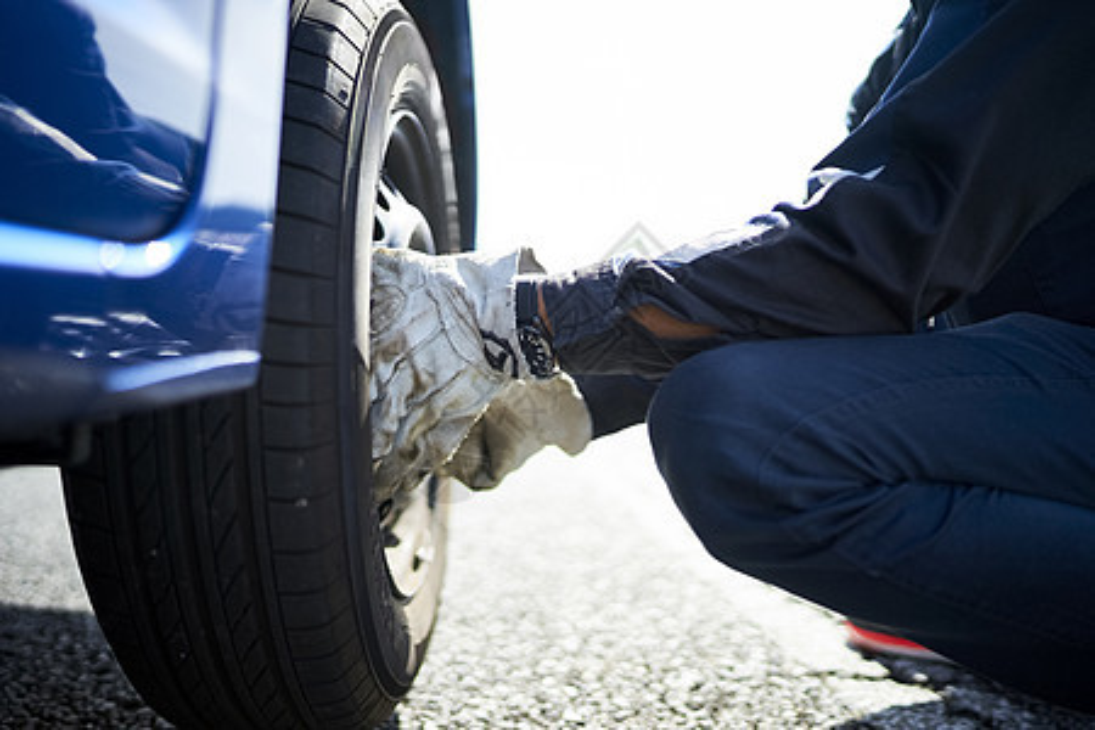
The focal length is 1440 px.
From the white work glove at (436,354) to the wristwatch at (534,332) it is 70 millimeters.
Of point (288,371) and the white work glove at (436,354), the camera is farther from the white work glove at (436,354).
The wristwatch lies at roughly 1000 millimeters from the camera.
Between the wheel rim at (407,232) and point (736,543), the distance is 367 millimeters.
